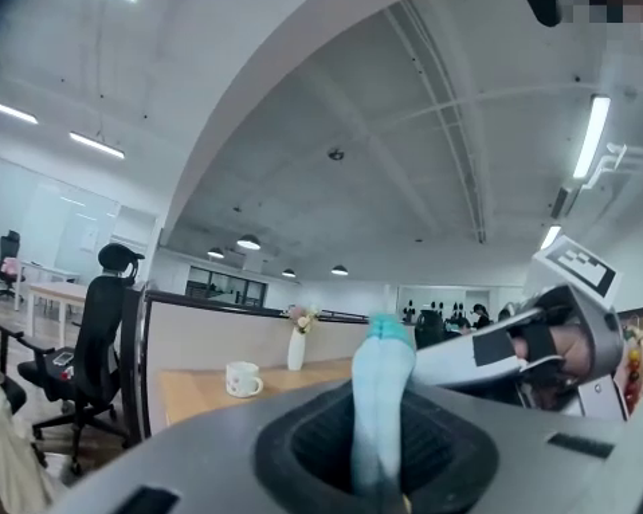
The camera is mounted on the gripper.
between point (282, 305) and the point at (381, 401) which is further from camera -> Point (282, 305).
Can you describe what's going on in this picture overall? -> This is a wide, distorted view of a bright open-plan office with a high pale ceiling, strip lights and hanging lamps. Close to the camera is a grey device with a dark opening and a pale blue finger-like piece, and a tilted unit with a black-and-white marker stands to the right. Beyond it are a wooden desk by a low partition and black office chairs on the left.
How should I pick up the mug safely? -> Grip it by its handle and keep it upright in case there's liquid inside.
